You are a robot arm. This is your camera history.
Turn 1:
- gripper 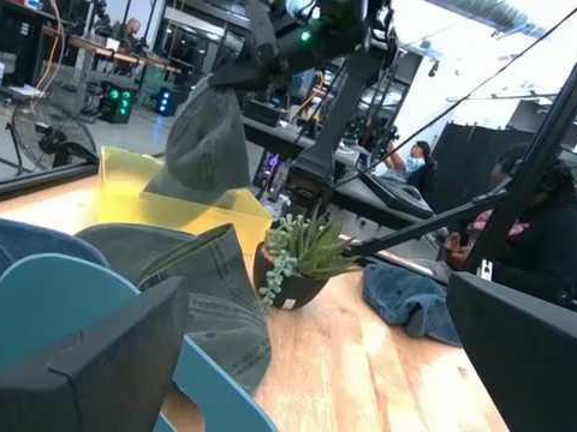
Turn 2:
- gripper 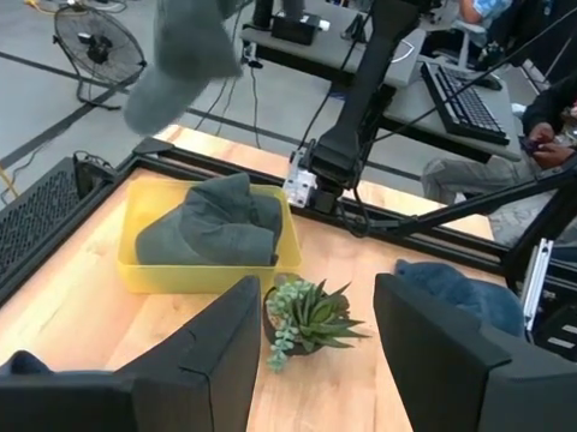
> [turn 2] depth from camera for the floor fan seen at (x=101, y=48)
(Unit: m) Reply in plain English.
Measured from the camera, the floor fan seen at (x=101, y=48) is 2.415 metres away.
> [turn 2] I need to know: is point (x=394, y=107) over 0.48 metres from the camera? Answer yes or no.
yes
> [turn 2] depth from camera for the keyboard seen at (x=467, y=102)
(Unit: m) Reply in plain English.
The distance between the camera and the keyboard seen at (x=467, y=102) comes out to 1.102 metres.
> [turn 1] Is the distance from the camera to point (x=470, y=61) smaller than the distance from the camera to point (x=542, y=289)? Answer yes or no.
no
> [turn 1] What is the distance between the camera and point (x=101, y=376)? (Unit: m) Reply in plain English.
Point (x=101, y=376) has a depth from the camera of 0.064 metres.
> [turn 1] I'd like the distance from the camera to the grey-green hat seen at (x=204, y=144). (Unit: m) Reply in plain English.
From the lens, the grey-green hat seen at (x=204, y=144) is about 0.505 metres away.
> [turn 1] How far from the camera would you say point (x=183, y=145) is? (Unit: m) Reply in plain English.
The camera depth at point (x=183, y=145) is 0.517 metres.
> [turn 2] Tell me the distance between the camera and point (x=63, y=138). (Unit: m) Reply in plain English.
The depth of point (x=63, y=138) is 2.225 metres.
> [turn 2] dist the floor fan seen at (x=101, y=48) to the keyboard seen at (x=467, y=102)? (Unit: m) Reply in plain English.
The Euclidean distance from the floor fan seen at (x=101, y=48) to the keyboard seen at (x=467, y=102) measures 2.257 metres.
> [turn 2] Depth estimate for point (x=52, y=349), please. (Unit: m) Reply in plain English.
Relative to the camera, point (x=52, y=349) sits at a depth of 0.454 metres.
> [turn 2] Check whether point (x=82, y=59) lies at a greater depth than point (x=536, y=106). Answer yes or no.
yes
